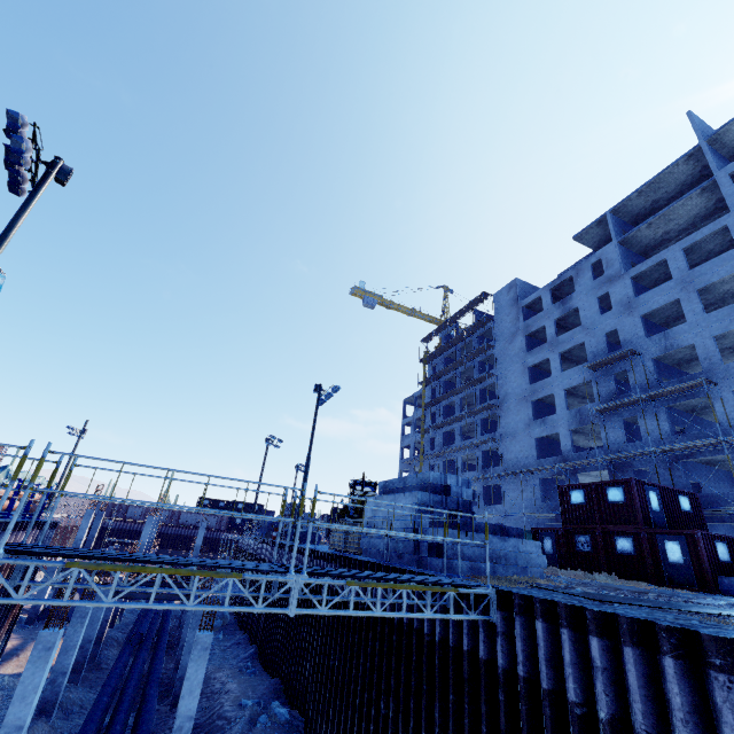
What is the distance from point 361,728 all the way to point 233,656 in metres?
16.5

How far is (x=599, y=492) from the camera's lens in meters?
21.9

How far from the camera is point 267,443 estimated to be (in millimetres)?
45438

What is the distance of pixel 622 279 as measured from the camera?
3291 centimetres

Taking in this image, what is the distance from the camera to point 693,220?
31.7m

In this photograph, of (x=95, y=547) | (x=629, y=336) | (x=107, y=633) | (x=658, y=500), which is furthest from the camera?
(x=95, y=547)

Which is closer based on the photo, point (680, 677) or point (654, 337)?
point (680, 677)

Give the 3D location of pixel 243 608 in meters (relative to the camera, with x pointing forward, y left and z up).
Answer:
(5.47, 1.84, -3.60)

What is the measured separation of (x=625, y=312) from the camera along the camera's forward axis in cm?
3181

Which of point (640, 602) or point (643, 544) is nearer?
point (640, 602)

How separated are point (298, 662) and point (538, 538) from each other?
56.0 feet

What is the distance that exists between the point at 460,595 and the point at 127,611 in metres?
42.3

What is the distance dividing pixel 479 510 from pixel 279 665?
1150 inches

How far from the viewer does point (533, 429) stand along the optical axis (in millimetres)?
37594

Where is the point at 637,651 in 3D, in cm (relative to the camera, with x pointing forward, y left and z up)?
(493, -363, -383)

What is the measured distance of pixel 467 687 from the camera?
729 cm

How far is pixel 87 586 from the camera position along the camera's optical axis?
5926 mm

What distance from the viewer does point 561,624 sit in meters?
5.91

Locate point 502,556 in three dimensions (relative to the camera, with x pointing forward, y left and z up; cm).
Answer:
(1080, -400, -559)

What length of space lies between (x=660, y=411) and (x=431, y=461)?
30.4 metres

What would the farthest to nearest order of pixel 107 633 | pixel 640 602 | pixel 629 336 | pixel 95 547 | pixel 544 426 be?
pixel 95 547 → pixel 544 426 → pixel 629 336 → pixel 107 633 → pixel 640 602

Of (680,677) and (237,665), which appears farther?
(237,665)

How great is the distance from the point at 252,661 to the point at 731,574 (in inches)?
988
